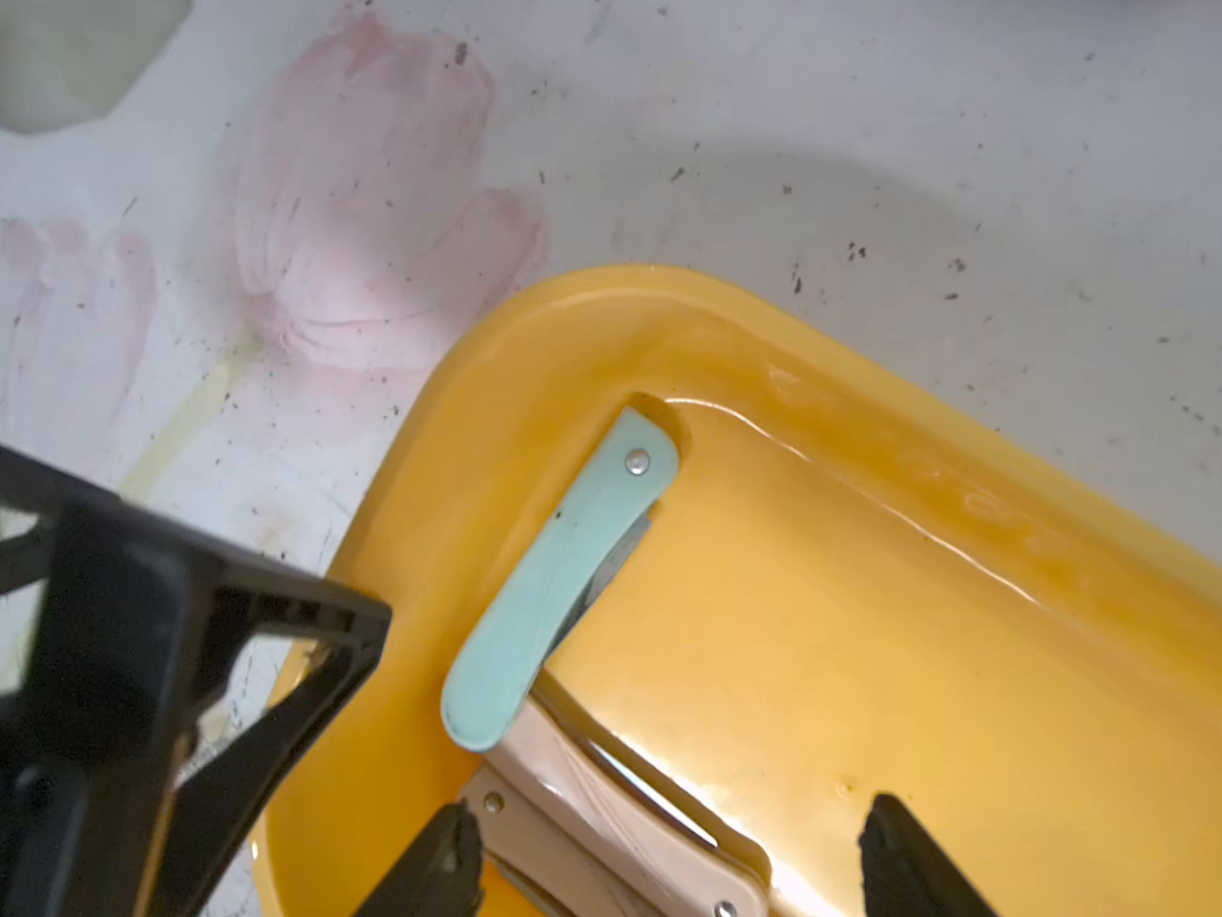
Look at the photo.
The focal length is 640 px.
the mint-green folding fruit knife depth (from camera): 18 centimeters.
the mint-green folding fruit knife width across: 2 centimeters.
the mint-green folding fruit knife longest dimension: 10 centimeters.
